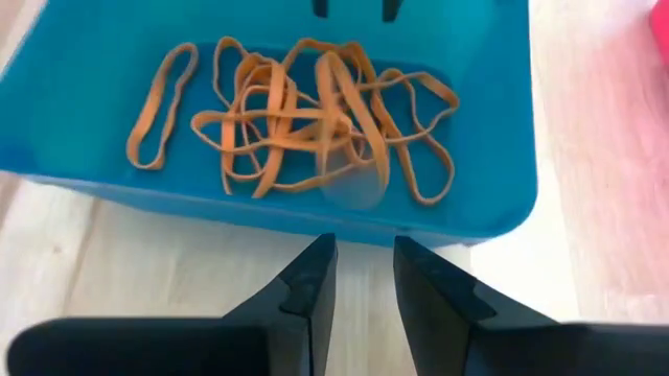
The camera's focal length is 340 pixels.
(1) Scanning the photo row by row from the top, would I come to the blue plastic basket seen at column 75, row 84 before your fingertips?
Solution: yes
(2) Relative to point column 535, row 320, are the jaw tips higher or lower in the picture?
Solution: higher
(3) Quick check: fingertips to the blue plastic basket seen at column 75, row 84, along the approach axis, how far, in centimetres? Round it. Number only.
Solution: 6
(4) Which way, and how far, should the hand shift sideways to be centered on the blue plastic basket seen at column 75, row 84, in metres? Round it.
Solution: left by 0.13
